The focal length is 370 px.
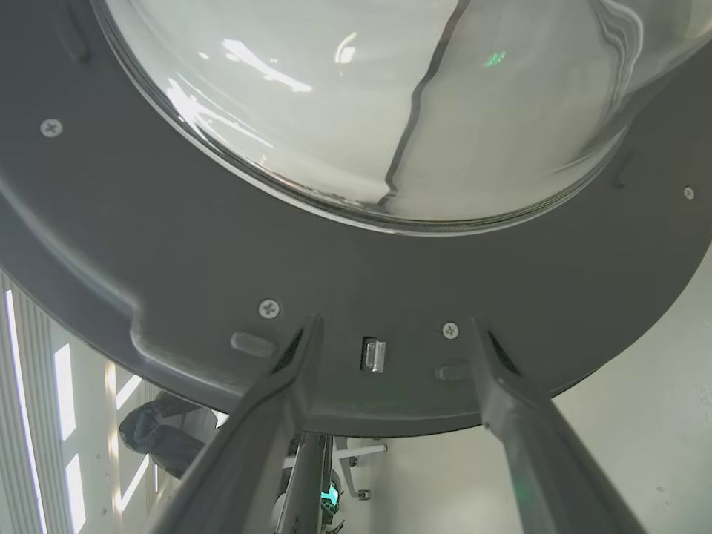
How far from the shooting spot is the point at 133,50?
0.17 meters

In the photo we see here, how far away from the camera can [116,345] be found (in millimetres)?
151

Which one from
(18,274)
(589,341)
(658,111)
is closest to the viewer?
(18,274)

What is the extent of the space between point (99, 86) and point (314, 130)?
100 millimetres

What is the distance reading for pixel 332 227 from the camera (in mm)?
180

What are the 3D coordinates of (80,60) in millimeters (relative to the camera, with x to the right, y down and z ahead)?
(-125, -93, 176)

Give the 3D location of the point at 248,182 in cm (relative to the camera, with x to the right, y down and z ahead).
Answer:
(-5.1, -3.9, 18.0)

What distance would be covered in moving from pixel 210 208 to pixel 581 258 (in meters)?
0.19

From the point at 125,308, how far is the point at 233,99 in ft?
0.33

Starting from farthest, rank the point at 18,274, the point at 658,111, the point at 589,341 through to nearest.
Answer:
the point at 658,111
the point at 589,341
the point at 18,274

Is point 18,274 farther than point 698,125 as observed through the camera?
No

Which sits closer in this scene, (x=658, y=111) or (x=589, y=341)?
(x=589, y=341)

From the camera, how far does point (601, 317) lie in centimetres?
18.5

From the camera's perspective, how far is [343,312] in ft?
0.55

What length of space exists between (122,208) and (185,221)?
1.04 inches

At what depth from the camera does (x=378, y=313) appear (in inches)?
6.65

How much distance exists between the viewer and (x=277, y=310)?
6.45 inches

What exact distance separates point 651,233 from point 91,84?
30.5 cm

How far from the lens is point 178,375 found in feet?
0.48

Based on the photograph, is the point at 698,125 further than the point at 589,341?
Yes

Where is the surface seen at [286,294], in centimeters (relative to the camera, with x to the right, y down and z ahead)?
(-3.2, 1.2, 16.7)

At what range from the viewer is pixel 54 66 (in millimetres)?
175

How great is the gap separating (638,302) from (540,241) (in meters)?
0.07
